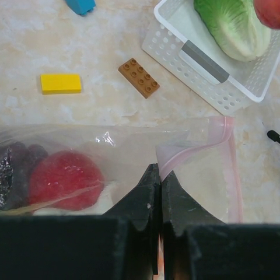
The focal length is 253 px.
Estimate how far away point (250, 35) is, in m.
0.442
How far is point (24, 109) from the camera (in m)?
0.321
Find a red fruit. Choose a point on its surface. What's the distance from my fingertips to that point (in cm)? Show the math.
Where the fingertips would meet: pixel (159, 173), depth ≈ 14.9 cm
Red fruit: pixel (66, 179), depth ≈ 27.6 cm
Ahead = object depth - fingertip depth = 27.6 - 14.9 = 12.7 cm
Right of the fingertips ≈ -10.3 cm
Down from the fingertips ≈ 2.4 cm
Total distance = √(ahead² + right² + down²) = √(12.7² + (-10.3)² + 2.4²) = 16.5 cm
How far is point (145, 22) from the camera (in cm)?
45.3
